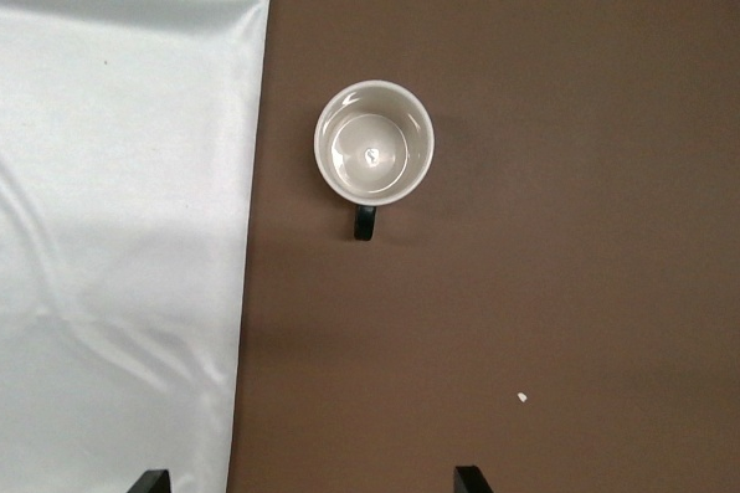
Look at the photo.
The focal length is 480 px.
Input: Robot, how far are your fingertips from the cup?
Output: Roughly 367 mm
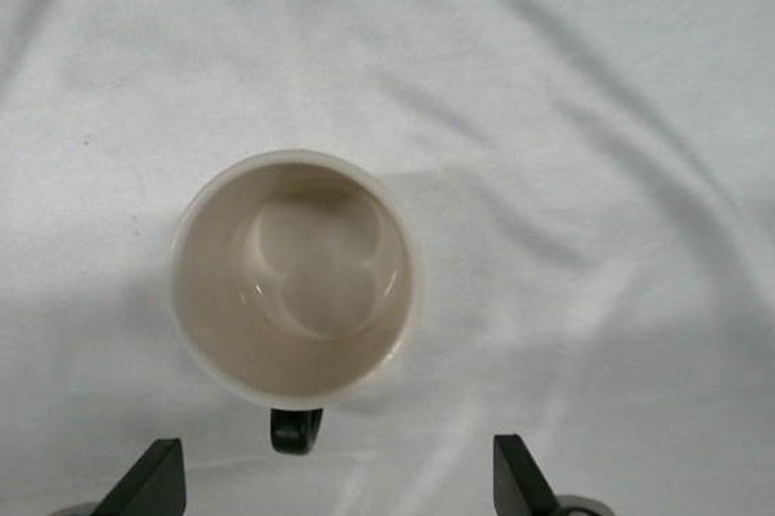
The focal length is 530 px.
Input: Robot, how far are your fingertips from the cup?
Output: Roughly 120 mm
